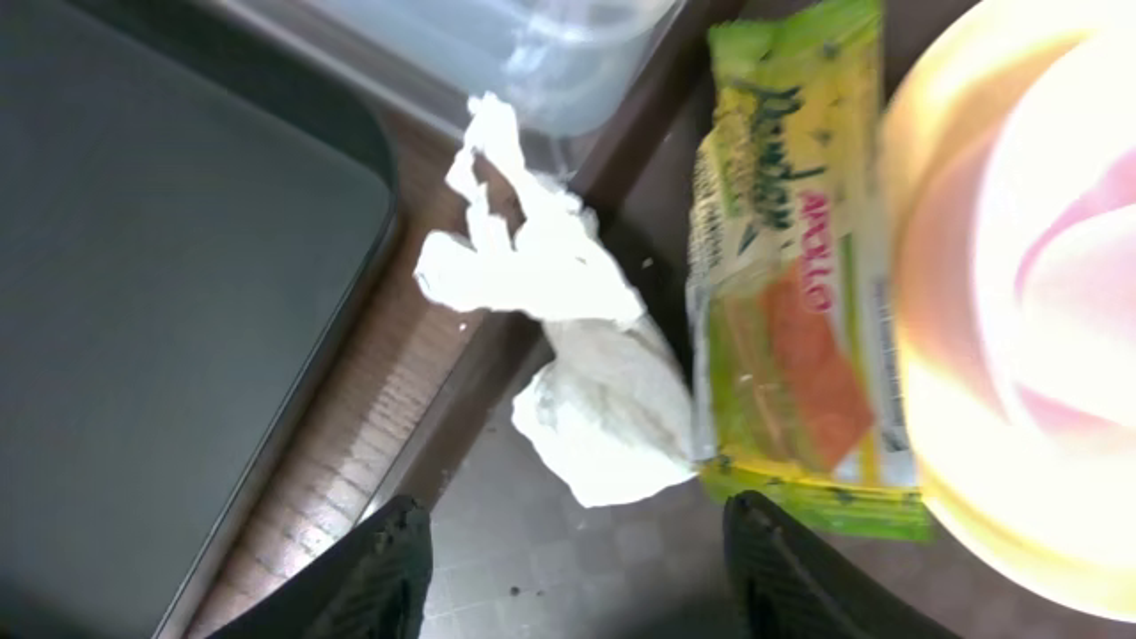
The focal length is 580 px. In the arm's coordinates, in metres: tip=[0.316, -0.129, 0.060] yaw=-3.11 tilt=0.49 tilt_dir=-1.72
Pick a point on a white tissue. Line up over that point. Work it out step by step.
White tissue: pixel (600, 409)
Where the gripper would land: (550, 463)
Gap right in the picture: about 0.011 m
Gap up in the picture: about 0.014 m
Picture right, in the arm's axes = (cos(yaw), sin(yaw)) = (cos(-3.11), sin(-3.11)) = (-1.000, -0.032)
Picture up, in the arm's axes = (-sin(yaw), cos(yaw)) = (0.032, -1.000)
Move = gap right * picture right + gap up * picture up = 0.011 * (-1.000, -0.032) + 0.014 * (0.032, -1.000) = (-0.011, -0.014) m
Target = tip + move = (0.316, -0.129) + (-0.011, -0.014) = (0.305, -0.143) m
Distance to move = sqrt((-0.011)^2 + (-0.014)^2) = 0.018 m
Lined up to begin with (within 0.02 m)? 0.018 < 0.02, so yes
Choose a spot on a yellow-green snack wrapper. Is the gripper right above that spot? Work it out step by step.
Yellow-green snack wrapper: pixel (790, 231)
Where the gripper would land: (550, 463)
Gap right in the picture: about 0.056 m
Gap up in the picture: about 0.057 m
Picture right, in the arm's axes = (cos(yaw), sin(yaw)) = (cos(-3.11), sin(-3.11)) = (-1.000, -0.032)
Picture up, in the arm's axes = (-sin(yaw), cos(yaw)) = (0.032, -1.000)
Move = gap right * picture right + gap up * picture up = 0.056 * (-1.000, -0.032) + 0.057 * (0.032, -1.000) = (-0.054, -0.059) m
Target = tip + move = (0.316, -0.129) + (-0.054, -0.059) = (0.262, -0.188) m
Distance to move = sqrt((-0.054)^2 + (-0.059)^2) = 0.080 m
Lined up (within 0.02 m)? 0.080 >= 0.02, so no
